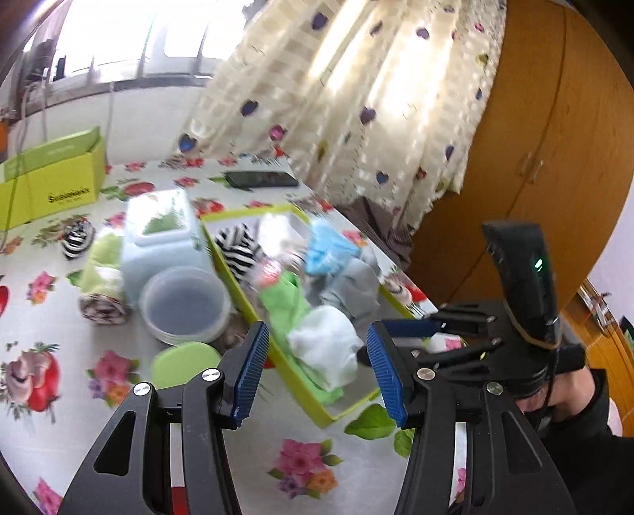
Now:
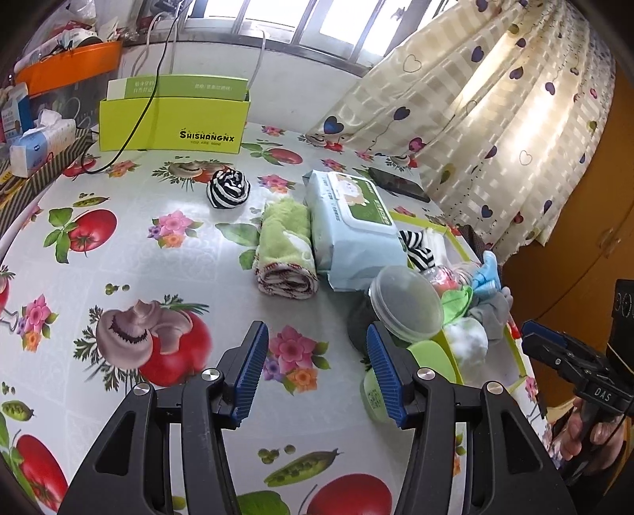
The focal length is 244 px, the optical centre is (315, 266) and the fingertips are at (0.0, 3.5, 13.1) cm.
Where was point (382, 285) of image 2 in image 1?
[153, 293]
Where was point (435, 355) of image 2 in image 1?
[194, 358]
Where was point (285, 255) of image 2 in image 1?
[93, 287]
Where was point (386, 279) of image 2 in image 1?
[157, 286]
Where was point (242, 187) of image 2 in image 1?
[85, 235]
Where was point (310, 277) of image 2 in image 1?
[113, 302]
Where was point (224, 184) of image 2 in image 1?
[69, 238]
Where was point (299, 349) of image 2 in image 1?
[116, 369]
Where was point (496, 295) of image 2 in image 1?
[349, 265]
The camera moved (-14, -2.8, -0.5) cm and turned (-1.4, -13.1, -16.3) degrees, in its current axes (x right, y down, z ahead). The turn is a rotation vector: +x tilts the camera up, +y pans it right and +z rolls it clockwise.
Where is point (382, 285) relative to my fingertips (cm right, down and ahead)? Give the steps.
In image 1: (153, 293)
Lens distortion: too large to triangulate
Depth by eye ≈ 18.3 cm
Right of the camera ≈ 5.2 cm
Down from the camera ≈ 1.5 cm
From the fingertips = (right, down, depth) - fingertips = (5.2, 1.5, 18.3) - (0.0, 3.5, 13.1) = (5.2, -2.0, 5.2) cm
If I closed now, would that point be between the fingertips? no
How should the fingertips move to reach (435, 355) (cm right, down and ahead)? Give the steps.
In image 1: (194, 358)
Lens distortion: too large to triangulate
Depth by eye ≈ 15.1 cm
Right of the camera ≈ 8.6 cm
Down from the camera ≈ 6.4 cm
From the fingertips = (right, down, depth) - fingertips = (8.6, 6.4, 15.1) - (0.0, 3.5, 13.1) = (8.6, 2.9, 2.0) cm
If I closed now, would that point be between the fingertips? no
